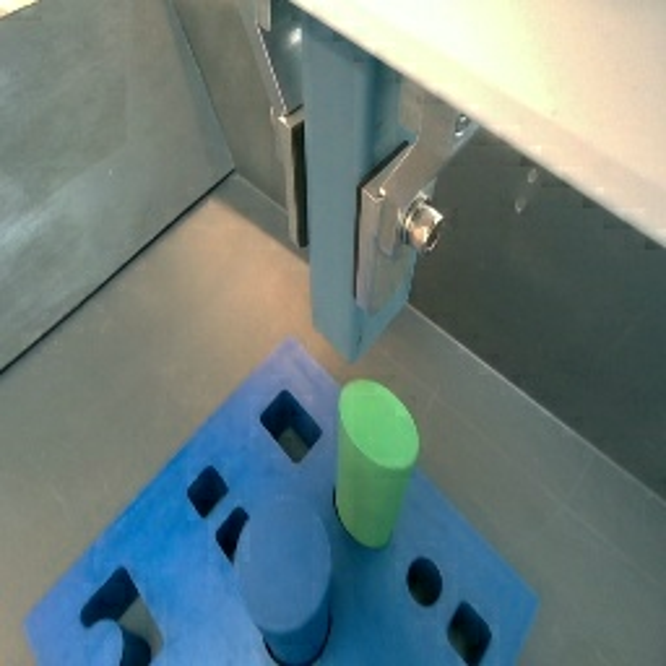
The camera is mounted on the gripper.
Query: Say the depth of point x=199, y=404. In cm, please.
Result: approx. 37 centimetres
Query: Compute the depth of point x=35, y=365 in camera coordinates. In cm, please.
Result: approx. 39 centimetres
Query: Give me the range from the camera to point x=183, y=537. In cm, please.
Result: approx. 27 centimetres
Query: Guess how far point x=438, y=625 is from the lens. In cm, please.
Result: approx. 25 centimetres
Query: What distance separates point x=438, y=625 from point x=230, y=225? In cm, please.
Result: approx. 37 centimetres
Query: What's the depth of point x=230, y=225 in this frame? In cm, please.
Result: approx. 48 centimetres
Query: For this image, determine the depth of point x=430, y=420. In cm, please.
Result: approx. 37 centimetres
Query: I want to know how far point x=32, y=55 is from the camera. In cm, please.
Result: approx. 40 centimetres
